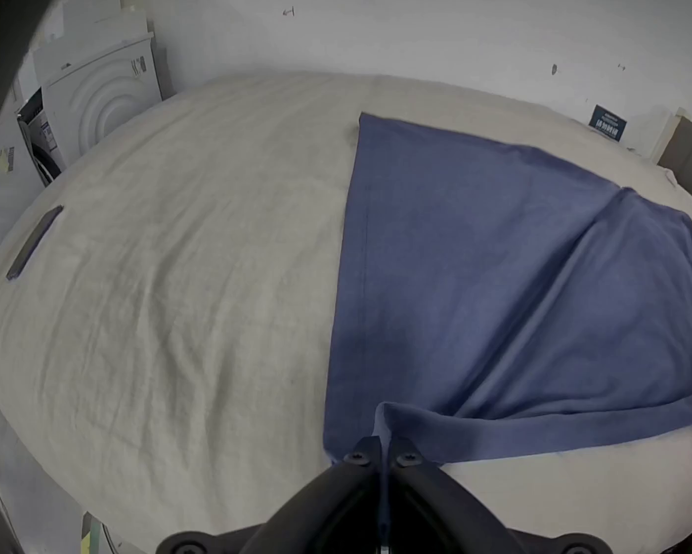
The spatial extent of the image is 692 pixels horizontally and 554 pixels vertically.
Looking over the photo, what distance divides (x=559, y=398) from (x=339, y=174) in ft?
0.941

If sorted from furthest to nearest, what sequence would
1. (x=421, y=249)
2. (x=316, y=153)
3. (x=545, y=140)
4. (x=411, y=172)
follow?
1. (x=545, y=140)
2. (x=316, y=153)
3. (x=411, y=172)
4. (x=421, y=249)

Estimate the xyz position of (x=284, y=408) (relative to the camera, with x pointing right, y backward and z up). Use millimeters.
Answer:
(-37, -145, -73)

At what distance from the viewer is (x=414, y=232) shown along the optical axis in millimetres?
231

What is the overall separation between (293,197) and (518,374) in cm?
24.6

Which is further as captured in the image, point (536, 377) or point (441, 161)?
point (441, 161)

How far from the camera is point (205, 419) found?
0.140 metres

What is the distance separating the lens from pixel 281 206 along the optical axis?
262 millimetres

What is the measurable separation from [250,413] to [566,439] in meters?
0.196

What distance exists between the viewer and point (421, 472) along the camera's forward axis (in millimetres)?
70

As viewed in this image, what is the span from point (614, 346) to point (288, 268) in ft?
0.904

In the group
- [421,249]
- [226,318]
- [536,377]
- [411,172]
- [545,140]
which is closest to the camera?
[536,377]

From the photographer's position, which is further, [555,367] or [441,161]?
[441,161]

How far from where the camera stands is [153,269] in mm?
219

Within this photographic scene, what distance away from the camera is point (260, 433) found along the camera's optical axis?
135 millimetres

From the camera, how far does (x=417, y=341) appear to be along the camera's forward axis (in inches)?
6.51

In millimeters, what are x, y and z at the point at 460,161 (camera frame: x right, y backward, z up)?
(141, -323, 152)

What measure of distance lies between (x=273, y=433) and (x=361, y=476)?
81mm

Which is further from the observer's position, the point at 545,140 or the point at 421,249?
the point at 545,140

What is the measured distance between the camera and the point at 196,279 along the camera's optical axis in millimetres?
209

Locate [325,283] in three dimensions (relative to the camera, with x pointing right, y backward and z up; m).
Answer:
(-0.015, -0.200, -0.005)

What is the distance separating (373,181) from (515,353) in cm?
21.2

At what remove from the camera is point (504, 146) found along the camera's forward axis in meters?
0.361
